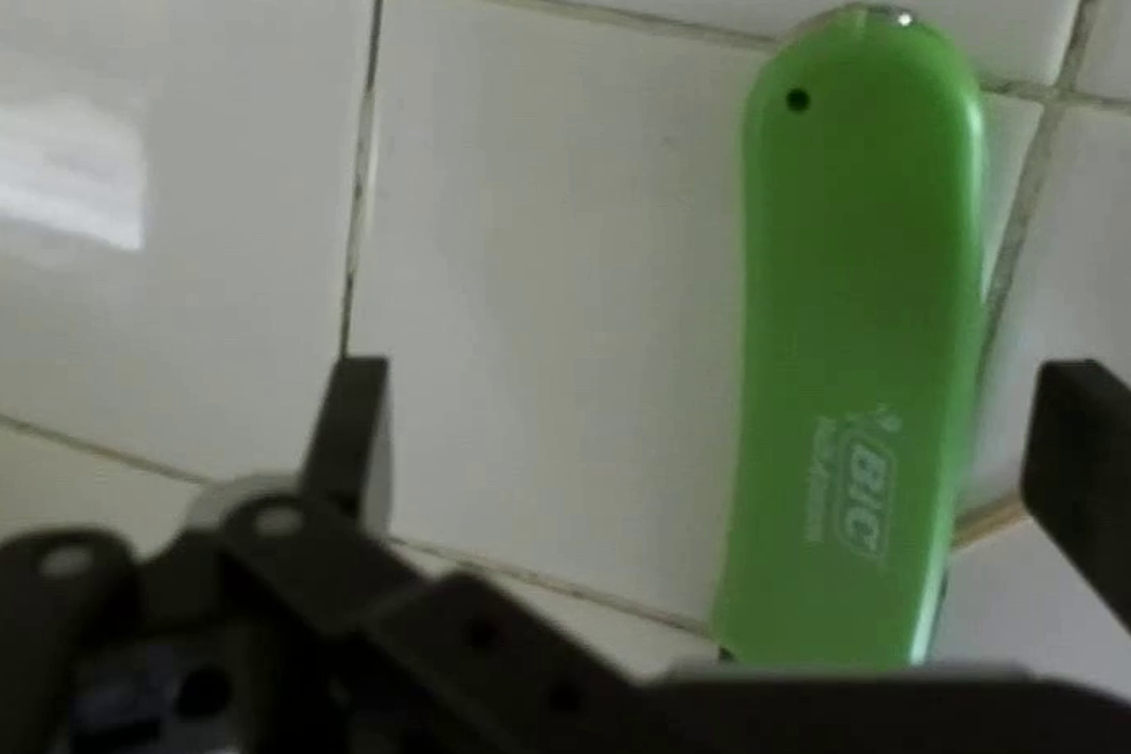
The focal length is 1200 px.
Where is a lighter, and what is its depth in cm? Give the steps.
Location: (861, 333)
Endpoints: (739, 332), (983, 346)
Size in pixels = sqrt((983 - 739)^2 + (346 - 332)^2) = 244 px
Real size ≈ 3.7 cm
Depth = focal length * real size / size in pixels = 1200 * 3.7 / 244 = 18.2 cm
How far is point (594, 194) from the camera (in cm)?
21.3
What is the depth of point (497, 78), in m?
0.21
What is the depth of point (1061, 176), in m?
0.19
